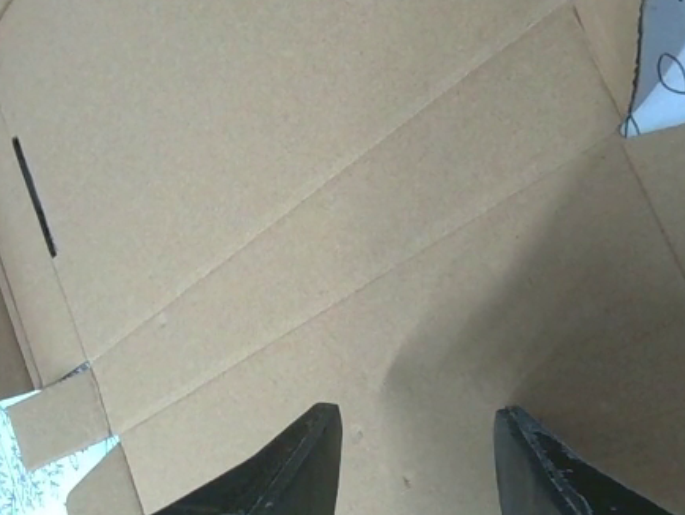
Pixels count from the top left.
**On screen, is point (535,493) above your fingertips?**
No

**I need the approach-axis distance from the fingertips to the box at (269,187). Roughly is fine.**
Around 0.07 meters

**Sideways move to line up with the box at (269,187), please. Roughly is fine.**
0.04 meters left

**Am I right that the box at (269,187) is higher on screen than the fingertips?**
Yes

